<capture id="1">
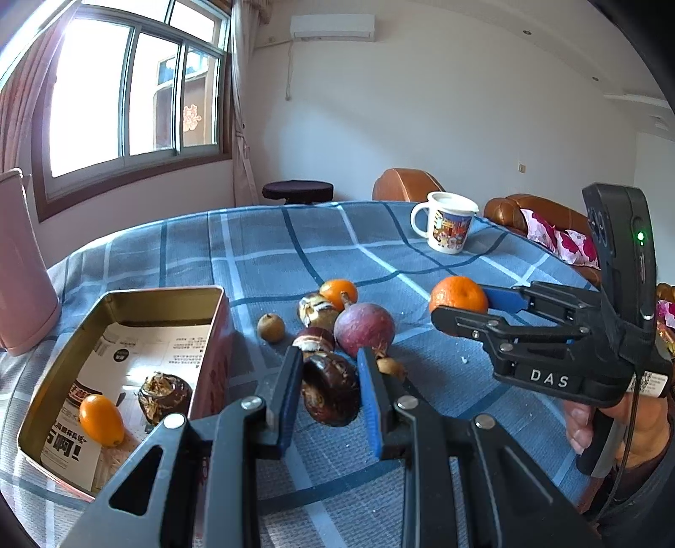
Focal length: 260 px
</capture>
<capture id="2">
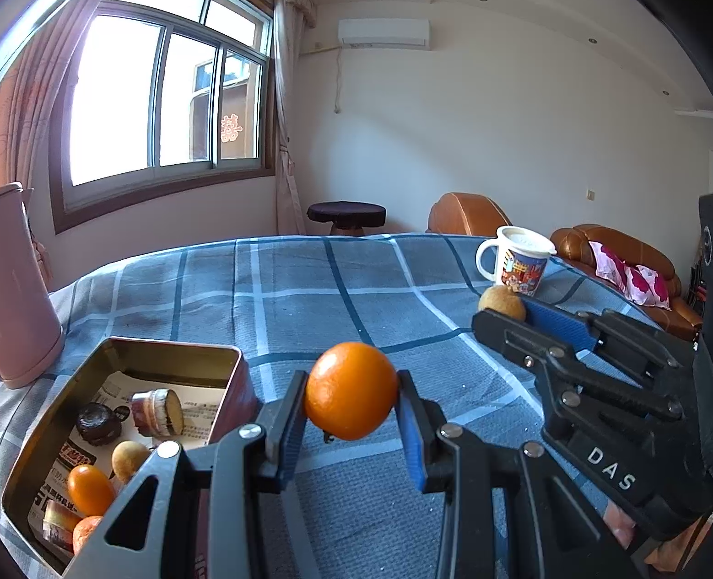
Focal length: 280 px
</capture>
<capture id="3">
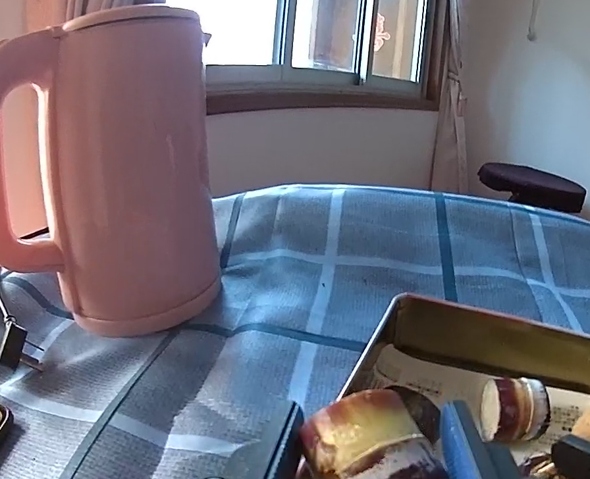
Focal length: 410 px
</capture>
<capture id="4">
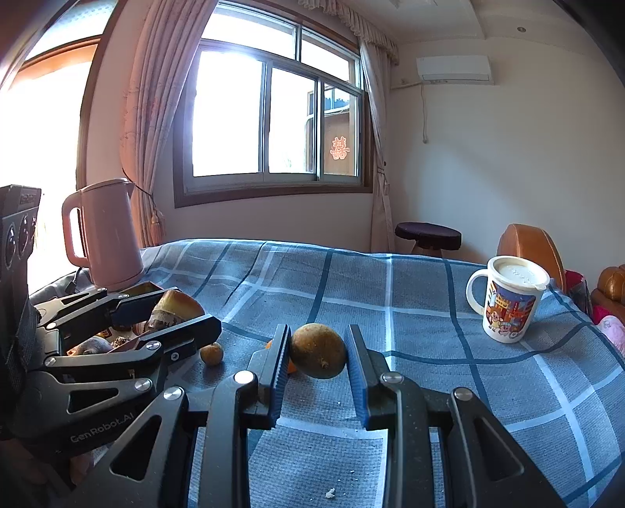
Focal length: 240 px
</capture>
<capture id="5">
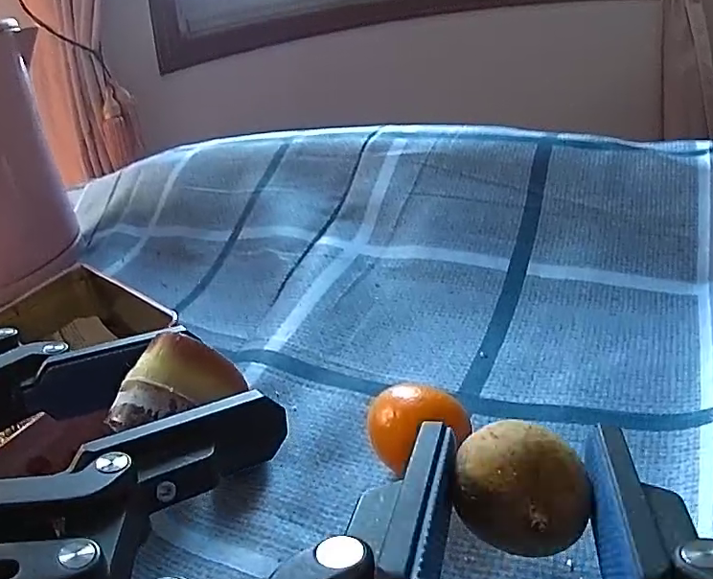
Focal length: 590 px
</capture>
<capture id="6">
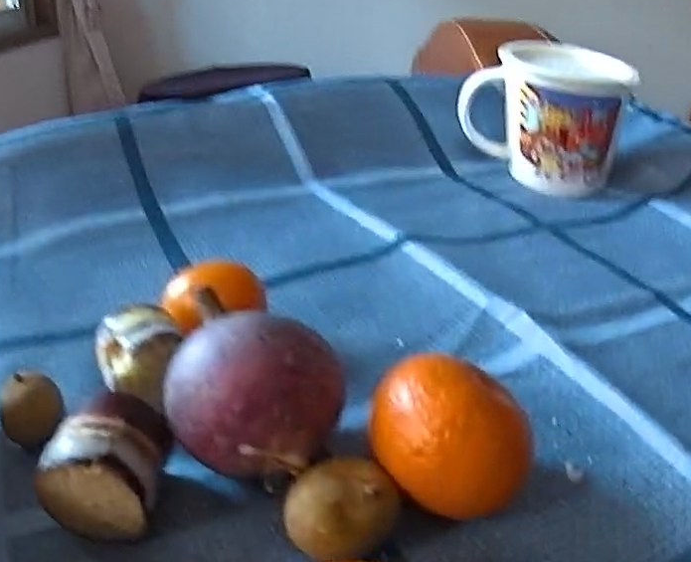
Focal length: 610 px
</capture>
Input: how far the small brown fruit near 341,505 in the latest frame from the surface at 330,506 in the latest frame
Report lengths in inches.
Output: 0.1 in
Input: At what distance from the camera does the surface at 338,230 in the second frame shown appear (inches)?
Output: 81.1 in
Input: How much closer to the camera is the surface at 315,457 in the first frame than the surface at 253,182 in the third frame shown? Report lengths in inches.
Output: 47.3 in
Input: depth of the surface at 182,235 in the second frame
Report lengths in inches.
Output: 49.3 in
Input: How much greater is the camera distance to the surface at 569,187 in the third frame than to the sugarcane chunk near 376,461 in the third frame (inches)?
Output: 63.9 in
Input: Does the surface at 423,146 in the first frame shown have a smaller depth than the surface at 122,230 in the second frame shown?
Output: Nope
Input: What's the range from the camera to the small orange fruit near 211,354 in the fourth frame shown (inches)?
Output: 8.6 in
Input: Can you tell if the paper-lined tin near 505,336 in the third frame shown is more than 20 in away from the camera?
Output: Nope
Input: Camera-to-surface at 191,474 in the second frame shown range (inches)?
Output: 2.2 in
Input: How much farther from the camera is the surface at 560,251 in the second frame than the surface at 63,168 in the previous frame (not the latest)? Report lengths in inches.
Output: 34.7 in
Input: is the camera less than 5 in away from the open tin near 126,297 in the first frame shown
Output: Nope
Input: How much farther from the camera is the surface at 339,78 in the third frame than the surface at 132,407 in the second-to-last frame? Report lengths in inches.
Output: 58.4 in
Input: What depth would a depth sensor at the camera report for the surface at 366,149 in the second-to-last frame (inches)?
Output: 16.3 in
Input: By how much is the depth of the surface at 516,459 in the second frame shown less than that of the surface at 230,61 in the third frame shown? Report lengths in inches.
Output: 46.6 in
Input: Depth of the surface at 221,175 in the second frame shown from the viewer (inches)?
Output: 58.5 in
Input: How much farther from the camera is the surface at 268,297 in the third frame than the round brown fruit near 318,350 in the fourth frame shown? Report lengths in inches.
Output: 8.3 in
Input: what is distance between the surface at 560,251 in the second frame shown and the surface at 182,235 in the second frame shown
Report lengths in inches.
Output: 107.9 in
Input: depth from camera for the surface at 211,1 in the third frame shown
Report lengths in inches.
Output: 43.1 in
